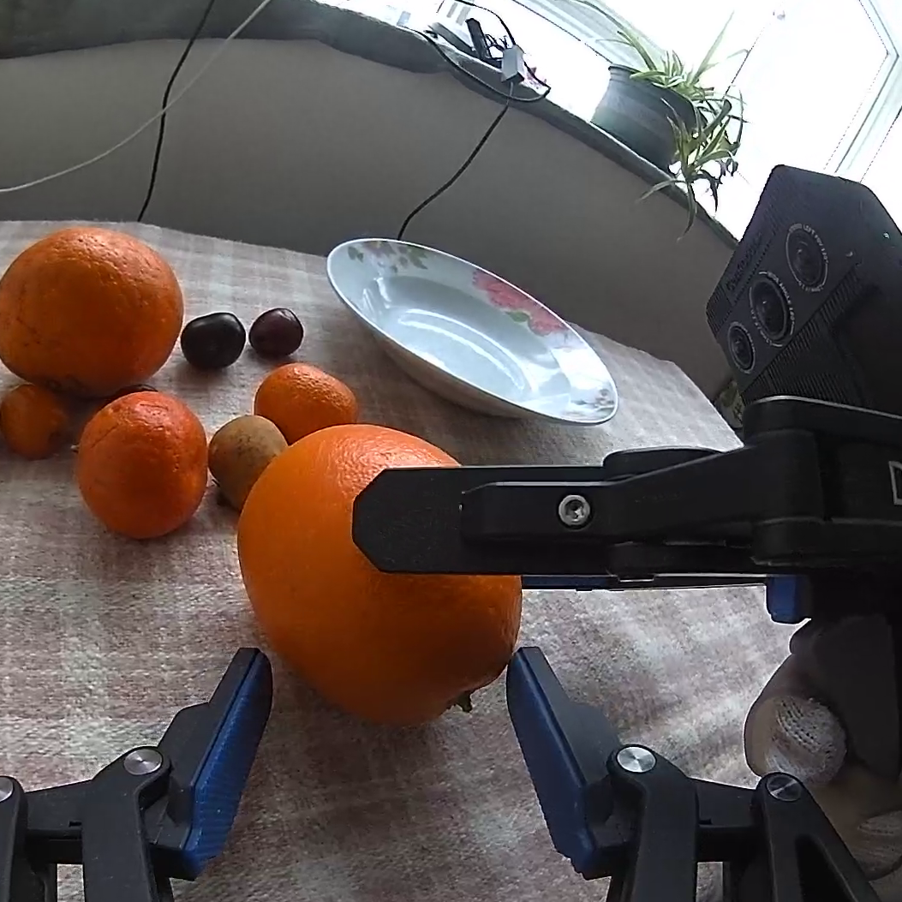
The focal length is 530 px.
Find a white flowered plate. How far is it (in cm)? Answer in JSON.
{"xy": [468, 334], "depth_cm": 31.6}
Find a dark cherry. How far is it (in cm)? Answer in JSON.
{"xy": [278, 331], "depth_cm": 22.2}
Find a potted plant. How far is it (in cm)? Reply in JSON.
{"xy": [701, 148], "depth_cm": 35.8}
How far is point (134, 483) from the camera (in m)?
0.12
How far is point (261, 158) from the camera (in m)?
0.36
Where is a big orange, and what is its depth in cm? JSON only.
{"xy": [388, 648], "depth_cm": 10.0}
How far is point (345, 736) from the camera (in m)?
0.13
